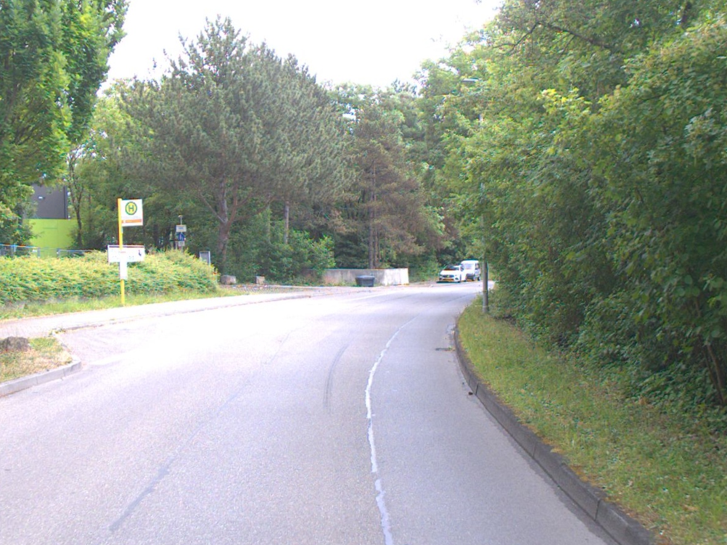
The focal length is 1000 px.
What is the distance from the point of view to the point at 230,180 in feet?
207

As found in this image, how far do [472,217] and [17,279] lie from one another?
13311 mm

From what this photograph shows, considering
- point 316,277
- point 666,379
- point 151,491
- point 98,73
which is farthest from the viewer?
point 316,277

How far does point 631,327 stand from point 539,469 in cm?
394

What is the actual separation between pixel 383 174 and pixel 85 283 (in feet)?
132

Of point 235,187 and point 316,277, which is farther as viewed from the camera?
point 316,277

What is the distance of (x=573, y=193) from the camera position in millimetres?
12669

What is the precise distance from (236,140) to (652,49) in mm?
43335

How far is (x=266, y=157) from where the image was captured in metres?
53.4

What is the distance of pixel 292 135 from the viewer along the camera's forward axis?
56.1m

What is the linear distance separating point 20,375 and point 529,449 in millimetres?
6738

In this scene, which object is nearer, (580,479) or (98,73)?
(580,479)

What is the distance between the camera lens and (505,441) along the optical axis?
918cm

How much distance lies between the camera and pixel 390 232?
69875mm

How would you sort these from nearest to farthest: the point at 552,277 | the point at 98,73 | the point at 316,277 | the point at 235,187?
the point at 98,73 < the point at 552,277 < the point at 235,187 < the point at 316,277

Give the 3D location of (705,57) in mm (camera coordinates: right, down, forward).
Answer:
(2453, -1479, 7348)

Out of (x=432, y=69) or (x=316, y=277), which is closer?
(x=432, y=69)

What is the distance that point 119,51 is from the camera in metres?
14.3

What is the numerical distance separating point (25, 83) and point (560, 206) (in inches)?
287

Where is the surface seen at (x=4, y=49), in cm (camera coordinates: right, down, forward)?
(-440, -261, 1194)

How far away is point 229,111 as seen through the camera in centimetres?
5219

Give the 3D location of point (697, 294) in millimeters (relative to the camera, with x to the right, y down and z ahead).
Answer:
(2589, 162, 7949)

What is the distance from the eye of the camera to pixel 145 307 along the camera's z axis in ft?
104
